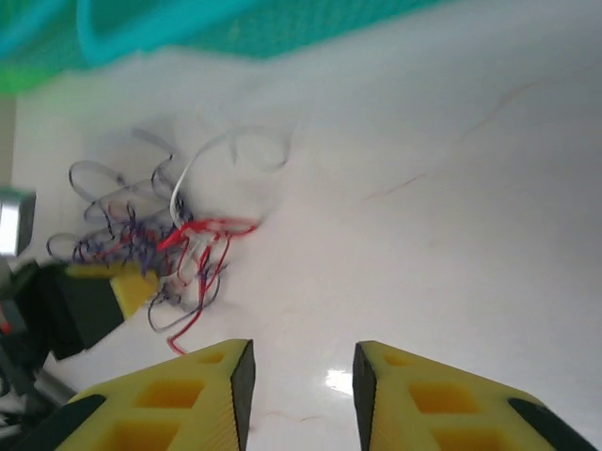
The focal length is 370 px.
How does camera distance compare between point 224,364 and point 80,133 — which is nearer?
point 224,364

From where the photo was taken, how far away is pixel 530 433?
2.14 inches

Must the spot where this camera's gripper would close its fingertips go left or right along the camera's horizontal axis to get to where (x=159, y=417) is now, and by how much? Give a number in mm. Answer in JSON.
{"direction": "left", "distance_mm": 24}

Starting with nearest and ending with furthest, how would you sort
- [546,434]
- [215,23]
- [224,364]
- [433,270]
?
1. [546,434]
2. [224,364]
3. [215,23]
4. [433,270]

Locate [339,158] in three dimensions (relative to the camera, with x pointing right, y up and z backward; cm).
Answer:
(2.3, 3.9, -21.5)

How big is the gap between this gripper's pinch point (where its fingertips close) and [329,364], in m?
0.131

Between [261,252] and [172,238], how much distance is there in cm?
8.8

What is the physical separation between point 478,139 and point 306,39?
0.375ft

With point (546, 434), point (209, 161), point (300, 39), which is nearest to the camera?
point (546, 434)

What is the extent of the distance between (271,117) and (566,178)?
0.170 meters

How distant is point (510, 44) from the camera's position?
0.163m

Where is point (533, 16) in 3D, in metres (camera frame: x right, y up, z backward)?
(0.101, 0.090, -0.158)

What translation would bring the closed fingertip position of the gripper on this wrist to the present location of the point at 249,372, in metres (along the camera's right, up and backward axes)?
(-0.012, 0.002, 0.015)

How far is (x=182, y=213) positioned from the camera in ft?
0.978

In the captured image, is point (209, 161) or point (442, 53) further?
point (209, 161)

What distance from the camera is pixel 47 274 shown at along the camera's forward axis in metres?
0.258

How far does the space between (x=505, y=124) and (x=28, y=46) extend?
0.337 m

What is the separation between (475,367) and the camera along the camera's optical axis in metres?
0.167

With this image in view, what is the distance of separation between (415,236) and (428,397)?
12.4cm

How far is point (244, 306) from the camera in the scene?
0.847 feet

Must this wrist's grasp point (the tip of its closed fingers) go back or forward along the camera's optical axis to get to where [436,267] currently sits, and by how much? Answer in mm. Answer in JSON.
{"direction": "forward", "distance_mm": 86}

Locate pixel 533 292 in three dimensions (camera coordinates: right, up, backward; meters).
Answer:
(0.099, -0.028, -0.155)

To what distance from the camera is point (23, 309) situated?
0.748ft

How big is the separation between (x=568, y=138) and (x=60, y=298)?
30.6cm

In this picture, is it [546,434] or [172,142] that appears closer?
[546,434]

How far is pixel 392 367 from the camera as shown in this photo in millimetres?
74

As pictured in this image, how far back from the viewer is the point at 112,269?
284 millimetres
